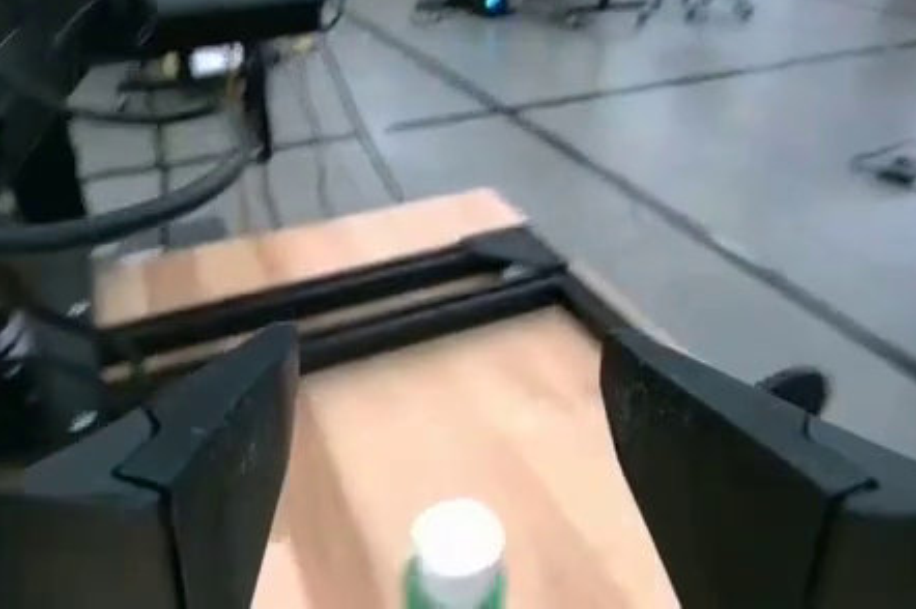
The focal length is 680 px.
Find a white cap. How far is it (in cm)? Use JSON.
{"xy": [456, 527], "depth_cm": 21.6}
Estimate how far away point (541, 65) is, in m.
3.886
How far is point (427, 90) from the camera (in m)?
3.560
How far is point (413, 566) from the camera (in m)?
0.217
